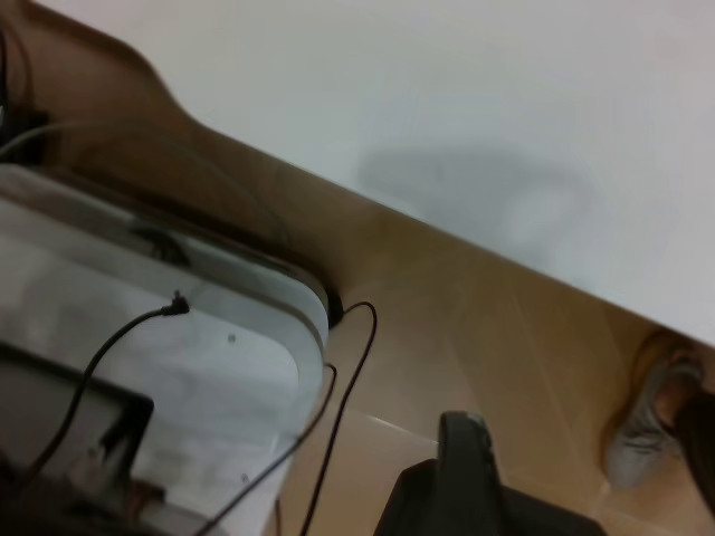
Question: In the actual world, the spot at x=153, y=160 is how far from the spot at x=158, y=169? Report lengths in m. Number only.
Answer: 0.02

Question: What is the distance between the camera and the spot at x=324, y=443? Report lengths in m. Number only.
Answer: 1.48

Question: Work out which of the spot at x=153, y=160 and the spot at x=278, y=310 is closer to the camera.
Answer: spot at x=278, y=310

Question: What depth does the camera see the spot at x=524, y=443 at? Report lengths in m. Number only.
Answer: 1.48

